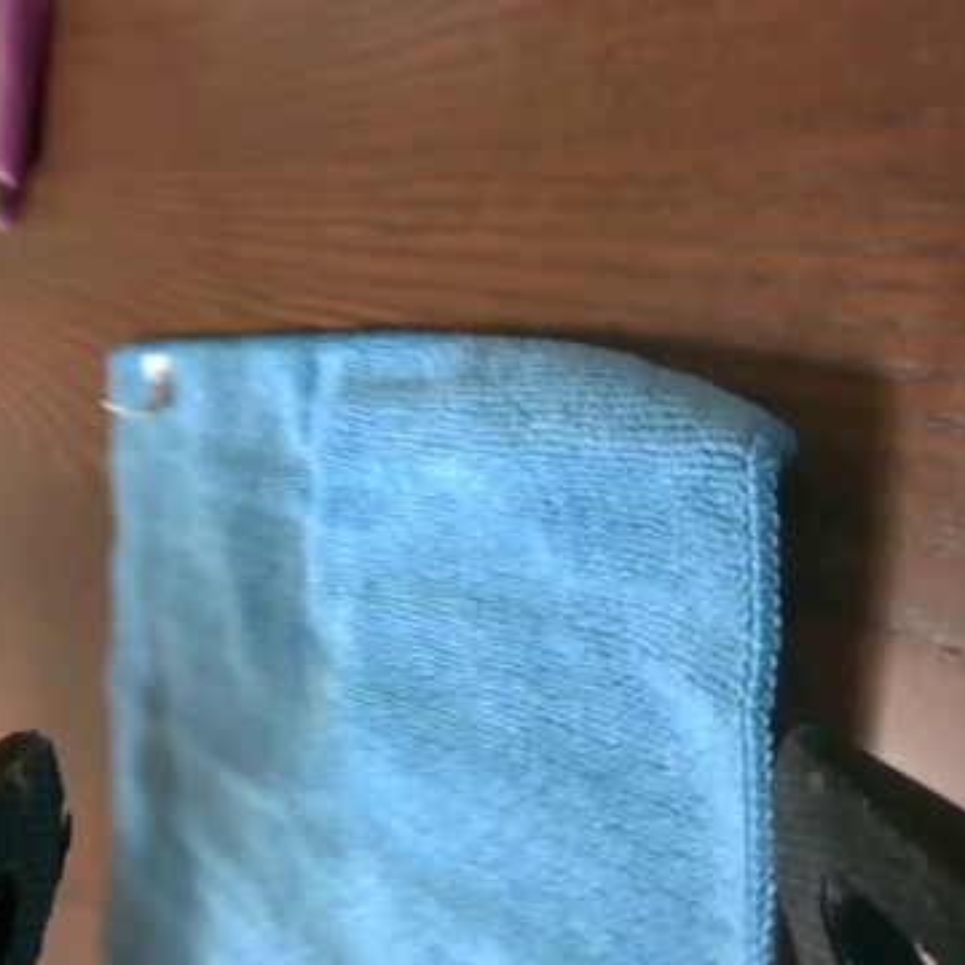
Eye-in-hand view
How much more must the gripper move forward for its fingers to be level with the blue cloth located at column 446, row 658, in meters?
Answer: Roughly 0.100 meters.
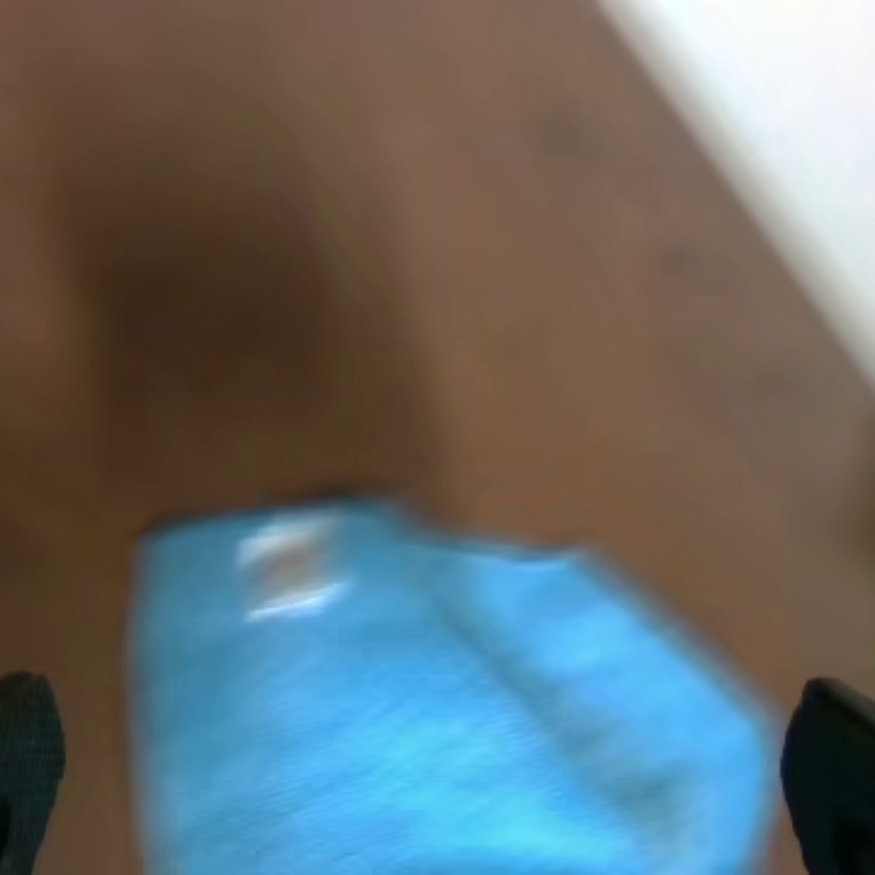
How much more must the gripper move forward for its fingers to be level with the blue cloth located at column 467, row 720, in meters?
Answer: Roughly 0.107 meters.
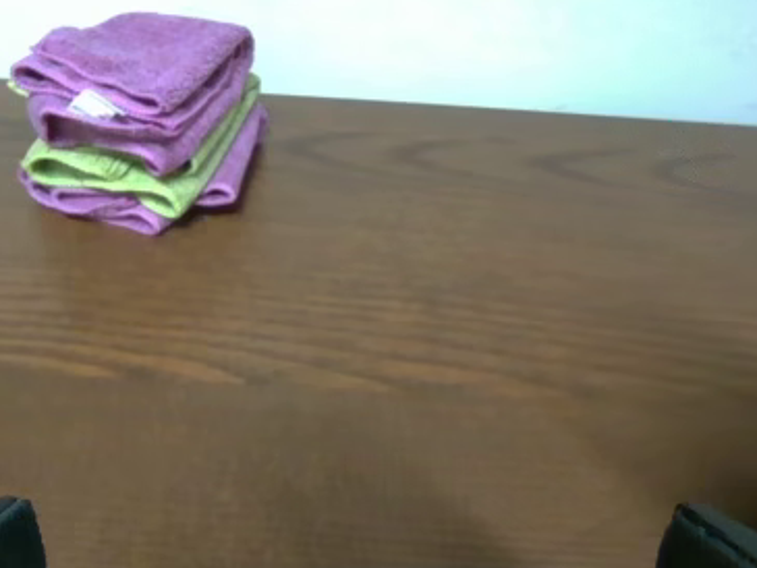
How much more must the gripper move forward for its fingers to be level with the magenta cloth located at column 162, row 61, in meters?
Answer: Roughly 0.348 meters.
